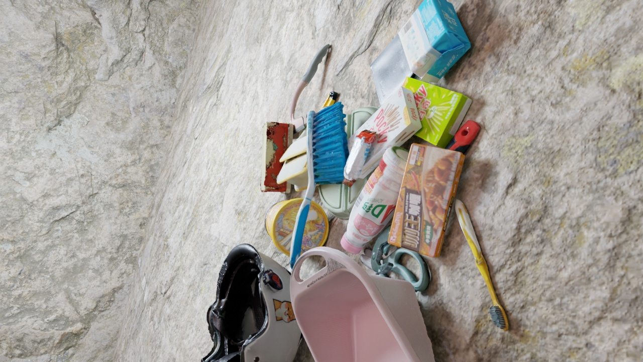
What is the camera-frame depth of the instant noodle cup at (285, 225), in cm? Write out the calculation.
Edge pixels: (264, 225), (329, 225)
Actual size across the view ≈ 13.3 cm
Size in pixels = 329 − 264 = 65 px
Focal length ≈ 460 px
Distance from the camera = focal length × actual size ÷ size in pixels = 460 × 13.3 ÷ 65 = 94.1 cm
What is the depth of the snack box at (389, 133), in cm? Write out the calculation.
Edge pixels: (349, 151), (413, 93)
Actual size across the view ≈ 14.7 cm
Size in pixels = √((413 − 349)² + (151 − 93)²) = 86 px
Distance from the camera = focal length × actual size ÷ size in pixels = 460 × 14.7 ÷ 86 = 78.6 cm
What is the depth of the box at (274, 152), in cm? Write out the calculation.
Edge pixels: (278, 122), (275, 192)
Actual size across the view ≈ 16.8 cm
Size in pixels = √((278 − 275)² + (192 − 122)²) = 70 px
Distance from the camera = focal length × actual size ÷ size in pixels = 460 × 16.8 ÷ 70 = 110.4 cm
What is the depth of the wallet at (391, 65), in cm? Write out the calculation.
Edge pixels: (398, 34), (380, 104)
Actual size across the view ≈ 13.7 cm
Size in pixels = √((398 − 380)² + (104 − 34)²) = 72 px
Distance from the camera = focal length × actual size ÷ size in pixels = 460 × 13.7 ÷ 72 = 87.5 cm
